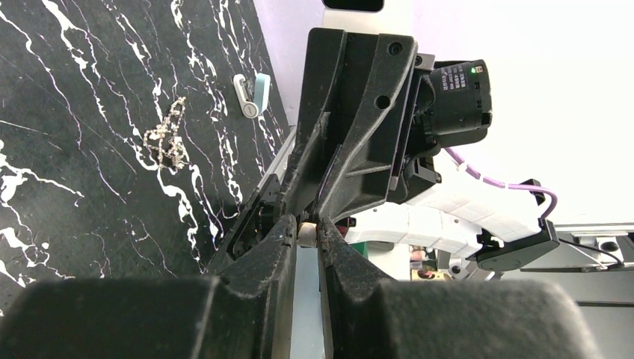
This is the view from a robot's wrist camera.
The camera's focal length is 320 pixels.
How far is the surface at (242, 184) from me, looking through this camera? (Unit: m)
0.486 meters.
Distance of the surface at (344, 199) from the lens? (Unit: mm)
176 millimeters.
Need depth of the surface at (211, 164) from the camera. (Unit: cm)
41.2 centimeters.
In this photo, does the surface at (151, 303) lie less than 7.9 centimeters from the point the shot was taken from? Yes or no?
Yes.
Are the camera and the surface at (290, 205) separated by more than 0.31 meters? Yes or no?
No.
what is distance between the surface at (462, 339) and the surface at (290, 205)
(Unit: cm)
12.4 centimeters.
